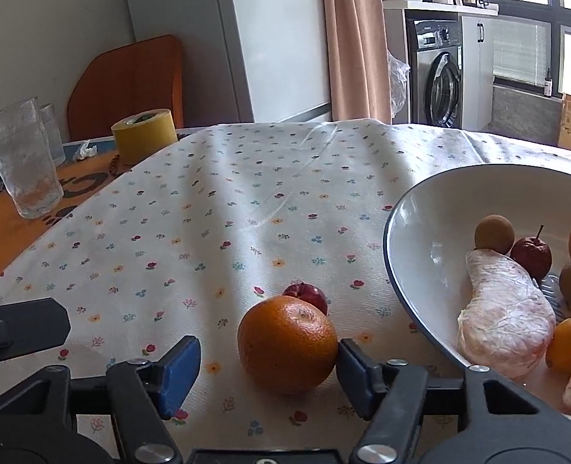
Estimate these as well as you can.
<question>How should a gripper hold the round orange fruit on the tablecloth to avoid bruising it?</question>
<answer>Gently, around its sides</answer>
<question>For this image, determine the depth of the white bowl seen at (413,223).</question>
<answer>roughly 7.9in</answer>
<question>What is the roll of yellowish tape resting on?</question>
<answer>The patterned tablecloth</answer>
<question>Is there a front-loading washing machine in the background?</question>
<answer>Yes, there is one in the background.</answer>
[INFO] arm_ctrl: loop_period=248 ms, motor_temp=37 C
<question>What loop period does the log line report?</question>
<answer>The log line reports a loop period of 248 ms.</answer>
